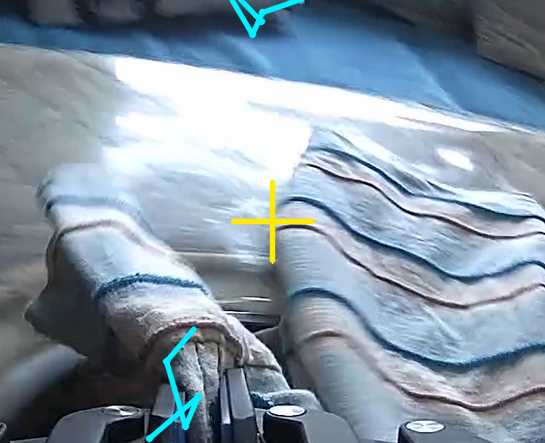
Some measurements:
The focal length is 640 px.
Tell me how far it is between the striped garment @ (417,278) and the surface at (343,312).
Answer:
0.062 m
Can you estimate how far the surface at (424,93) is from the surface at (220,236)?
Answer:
1.182 m
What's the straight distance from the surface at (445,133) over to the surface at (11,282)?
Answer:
0.342 m
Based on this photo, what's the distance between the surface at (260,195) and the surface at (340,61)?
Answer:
1.097 m
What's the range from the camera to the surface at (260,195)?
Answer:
0.342 m
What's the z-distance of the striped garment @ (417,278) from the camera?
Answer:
0.283 m
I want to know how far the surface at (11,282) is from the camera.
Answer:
0.248 m
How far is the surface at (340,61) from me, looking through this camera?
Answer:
1.373 m
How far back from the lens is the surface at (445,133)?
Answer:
0.471 m
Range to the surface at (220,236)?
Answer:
0.308 m
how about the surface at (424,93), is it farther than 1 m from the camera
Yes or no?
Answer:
yes
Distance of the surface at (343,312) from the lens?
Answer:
0.236 m
